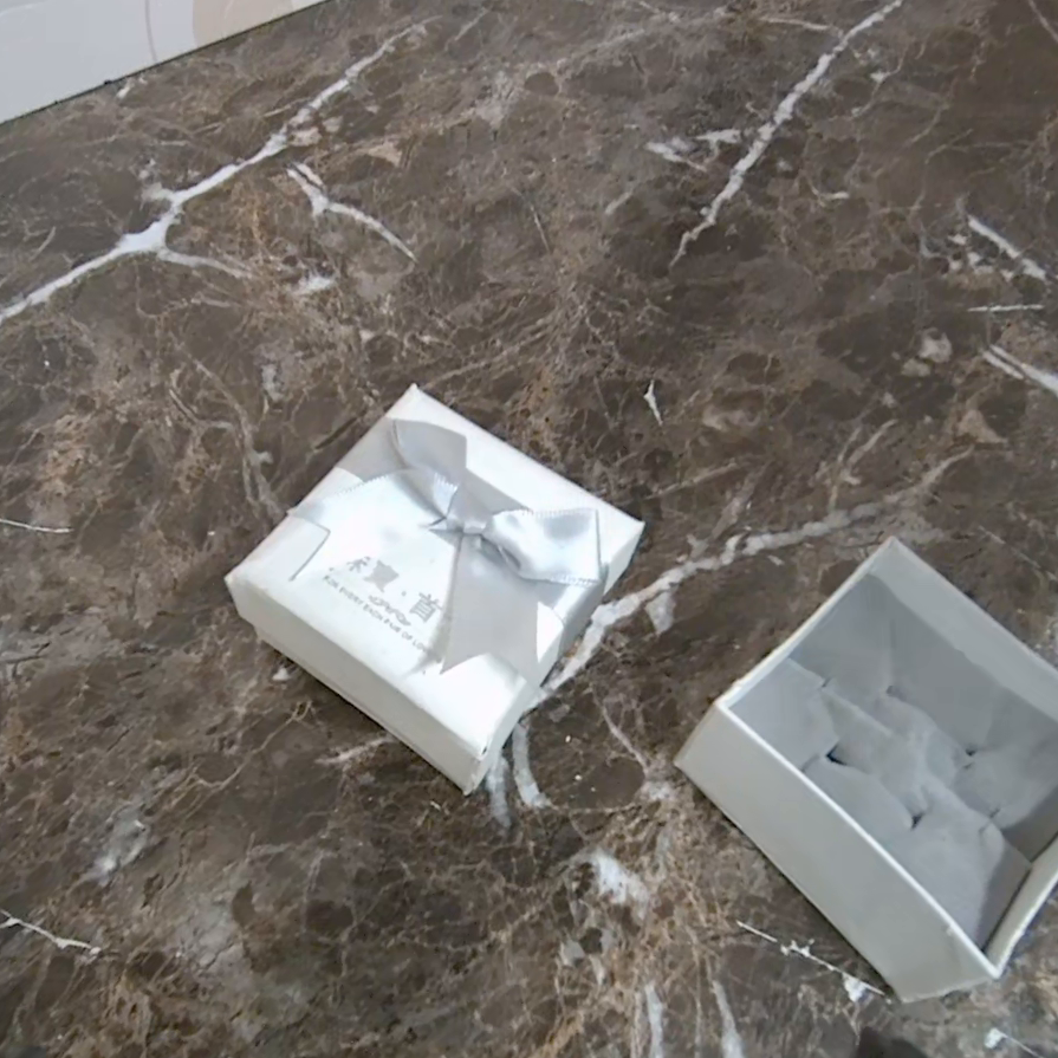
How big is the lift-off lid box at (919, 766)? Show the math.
Real size ≈ 7.5 cm
Edges: (806, 898), (1024, 646)
Size in pixels = √((1024 - 806)² + (898 - 646)²) = 333 px
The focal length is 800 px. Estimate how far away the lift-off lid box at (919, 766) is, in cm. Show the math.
Distance from the camera = focal length · real size / size in pixels = 800 · 7.5 / 333 = 18.0 cm
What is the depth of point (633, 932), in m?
0.189
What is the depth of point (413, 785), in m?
0.204
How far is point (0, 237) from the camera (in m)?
0.294
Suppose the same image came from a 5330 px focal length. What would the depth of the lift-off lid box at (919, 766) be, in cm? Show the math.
Distance from the camera = focal length · real size / size in pixels = 5330 · 7.5 / 333 = 120.0 cm
